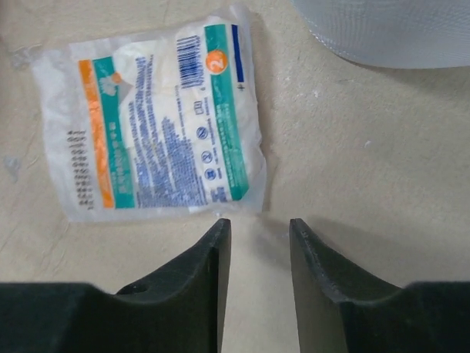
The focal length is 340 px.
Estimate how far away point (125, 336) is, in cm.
4.5
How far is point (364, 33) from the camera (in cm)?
9.3
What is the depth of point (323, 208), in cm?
15.8
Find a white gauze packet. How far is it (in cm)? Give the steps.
Pixel: (154, 136)
Edge pixels: (139, 33), (160, 216)
Apparent size = sqrt((160 - 139)^2 + (216 - 33)^2) = 184 px
True size: about 9.7 cm
Distance from the camera = focal length * true size / apparent size = 340 * 9.7 / 184 = 17.9 cm
